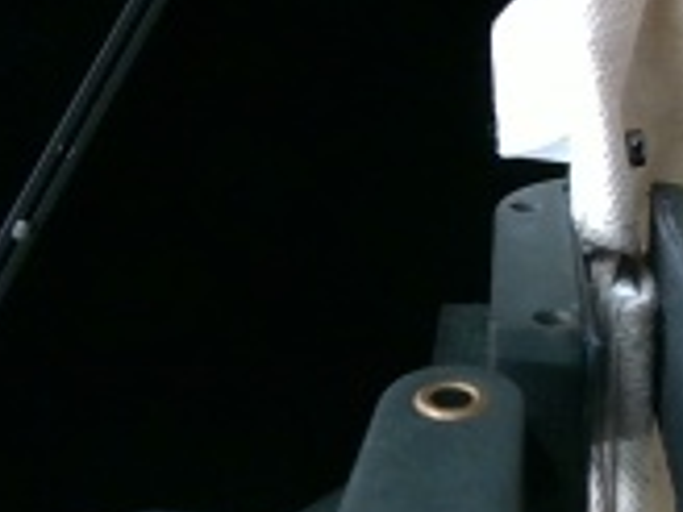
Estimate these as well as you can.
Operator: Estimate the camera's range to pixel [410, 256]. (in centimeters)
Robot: 121.9 centimeters
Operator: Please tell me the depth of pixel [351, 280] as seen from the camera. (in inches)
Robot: 47.7 inches
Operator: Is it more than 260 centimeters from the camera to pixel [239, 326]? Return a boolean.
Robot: false
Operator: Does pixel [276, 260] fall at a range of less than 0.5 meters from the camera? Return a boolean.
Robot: false
